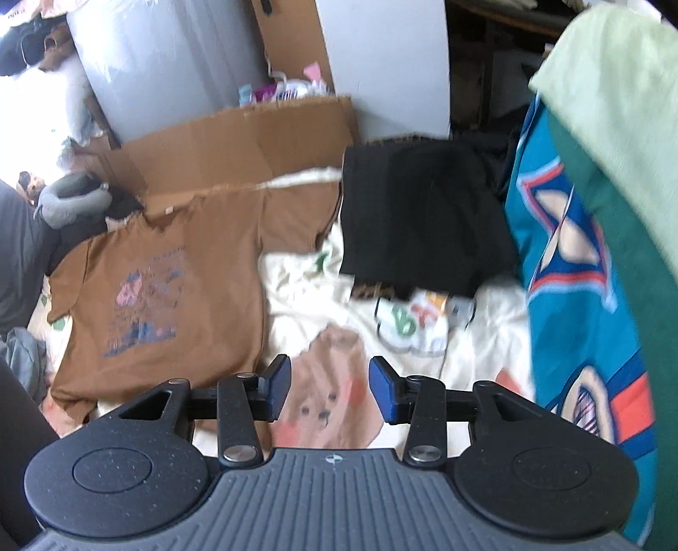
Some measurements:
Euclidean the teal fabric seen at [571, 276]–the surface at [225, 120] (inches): 32
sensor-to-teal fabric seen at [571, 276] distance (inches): 11
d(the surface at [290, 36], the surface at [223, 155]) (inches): 16
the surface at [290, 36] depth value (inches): 28
